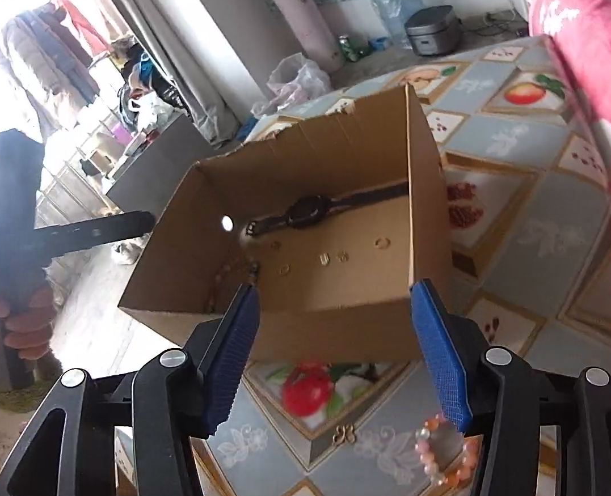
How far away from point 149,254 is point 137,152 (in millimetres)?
1380

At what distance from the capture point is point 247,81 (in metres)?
1.75

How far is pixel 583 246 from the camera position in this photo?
212 mm

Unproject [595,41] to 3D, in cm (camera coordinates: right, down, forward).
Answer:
(39.1, -27.0, 28.4)

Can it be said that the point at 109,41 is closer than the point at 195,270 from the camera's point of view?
No

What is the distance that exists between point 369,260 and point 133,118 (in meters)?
2.10

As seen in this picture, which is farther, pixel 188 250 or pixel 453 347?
pixel 188 250

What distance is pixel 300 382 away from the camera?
0.30 metres

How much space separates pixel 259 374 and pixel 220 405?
0.26 meters

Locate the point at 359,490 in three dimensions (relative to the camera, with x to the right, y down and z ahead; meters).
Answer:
(0.035, 0.182, 0.212)

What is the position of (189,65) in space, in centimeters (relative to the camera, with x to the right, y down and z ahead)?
(-67.9, -99.7, 168.9)

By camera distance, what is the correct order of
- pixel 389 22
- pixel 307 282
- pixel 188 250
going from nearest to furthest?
pixel 307 282 < pixel 188 250 < pixel 389 22

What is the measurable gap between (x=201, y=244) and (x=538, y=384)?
417 millimetres

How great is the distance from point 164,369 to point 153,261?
32.3cm

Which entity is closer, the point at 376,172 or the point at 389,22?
the point at 376,172

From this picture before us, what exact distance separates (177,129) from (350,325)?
1.58 metres

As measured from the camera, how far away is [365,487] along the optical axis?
0.21m

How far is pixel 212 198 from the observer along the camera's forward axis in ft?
1.51

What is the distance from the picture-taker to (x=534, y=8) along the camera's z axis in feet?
1.58

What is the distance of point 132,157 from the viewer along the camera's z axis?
4.912 ft

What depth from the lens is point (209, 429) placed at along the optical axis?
0.07m

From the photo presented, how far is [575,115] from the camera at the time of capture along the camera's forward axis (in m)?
0.28

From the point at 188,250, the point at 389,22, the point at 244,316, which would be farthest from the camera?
the point at 389,22
